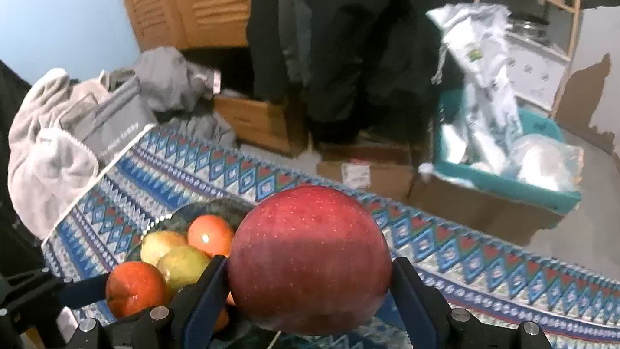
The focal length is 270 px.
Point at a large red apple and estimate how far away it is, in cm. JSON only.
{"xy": [310, 260], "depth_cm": 9.3}
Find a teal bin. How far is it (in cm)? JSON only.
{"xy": [520, 194], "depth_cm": 39.1}
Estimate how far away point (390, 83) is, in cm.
56.0
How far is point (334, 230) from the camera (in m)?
0.10
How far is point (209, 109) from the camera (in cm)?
93.7
